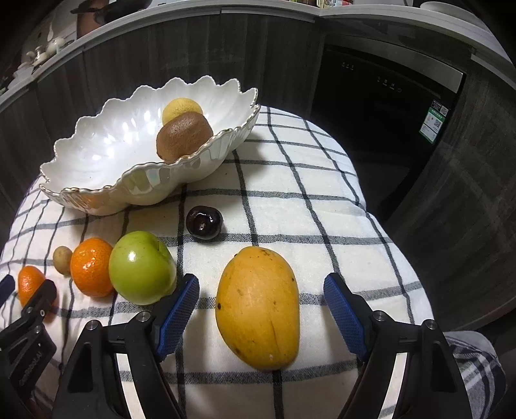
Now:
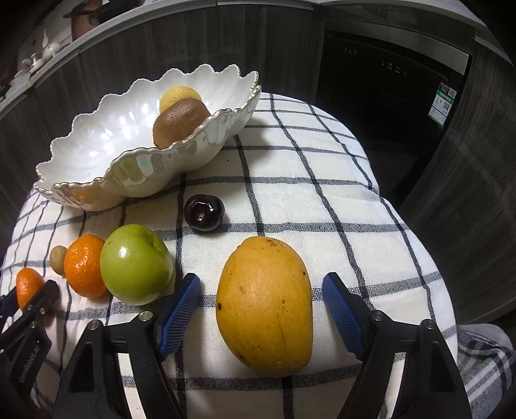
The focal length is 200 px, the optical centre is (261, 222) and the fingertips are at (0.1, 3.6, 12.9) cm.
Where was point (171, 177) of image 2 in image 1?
[174, 187]
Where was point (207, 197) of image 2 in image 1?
[207, 209]
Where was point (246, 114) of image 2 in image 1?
[245, 131]
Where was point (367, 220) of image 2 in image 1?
[352, 233]
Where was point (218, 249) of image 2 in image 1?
[216, 256]
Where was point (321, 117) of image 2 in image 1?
[315, 133]
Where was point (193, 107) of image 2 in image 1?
[196, 121]
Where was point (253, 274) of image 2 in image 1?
[249, 278]
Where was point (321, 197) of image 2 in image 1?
[310, 211]
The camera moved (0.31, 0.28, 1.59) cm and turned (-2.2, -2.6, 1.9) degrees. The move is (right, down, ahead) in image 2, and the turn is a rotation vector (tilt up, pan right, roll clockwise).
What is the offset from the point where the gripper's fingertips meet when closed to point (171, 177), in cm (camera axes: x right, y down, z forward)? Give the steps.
Same point in image 1: (174, 187)
Lens distortion: too large to triangulate
Estimated depth ≈ 14.0 cm
Right of the camera ≈ -6.9 cm
Down from the camera ≈ -3.5 cm
From the fingertips = (right, down, depth) - fingertips = (-6.9, -3.5, 14.0) - (0.1, 3.6, 12.9) = (-7.0, -7.1, 1.1) cm
Between the fingers? no
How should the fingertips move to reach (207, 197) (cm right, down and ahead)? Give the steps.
Same point in image 1: (207, 209)
Lens distortion: small
Corrected for the turn = (207, 209) rotated by (2.2, 2.6, -1.9) degrees = (216, 203)
Parallax in x = 216 - 207 = 9 px, too small to triangulate
Estimated depth ≈ 13.5 cm
Right of the camera = (x - centre x) × depth / focal length = (207 - 261) × 13.5 / 200 = -3.6 cm
Down from the camera = (y - centre y) × depth / focal length = (197 - 222) × 13.5 / 200 = -1.7 cm
From the fingertips = (right, down, depth) - fingertips = (-3.6, -1.7, 13.5) - (0.1, 3.6, 12.9) = (-3.7, -5.3, 0.6) cm
Between the fingers? no
